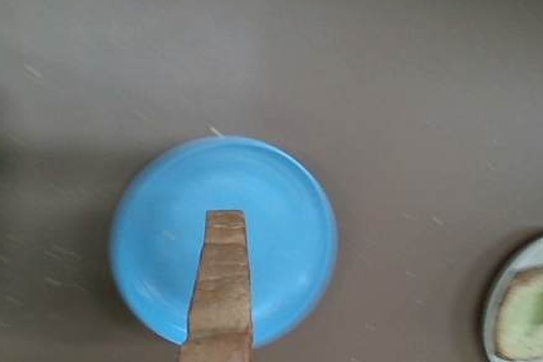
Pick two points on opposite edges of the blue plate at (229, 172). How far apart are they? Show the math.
True size ≈ 20.2 cm
Opposite edges: (111, 237), (336, 244)
Size in the image = √((336 - 111)² + (244 - 237)²) = 225 px
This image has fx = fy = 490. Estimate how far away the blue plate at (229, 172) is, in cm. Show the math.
Depth = focal length × true size / size in the image = 490 × 20.2 / 225 = 44.0 cm
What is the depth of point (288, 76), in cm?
43.7
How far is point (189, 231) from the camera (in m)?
0.44
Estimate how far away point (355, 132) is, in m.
0.47
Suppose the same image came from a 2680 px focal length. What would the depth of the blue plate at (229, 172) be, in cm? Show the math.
Depth = focal length × true size / size in the image = 2680 × 20.2 / 225 = 240.6 cm
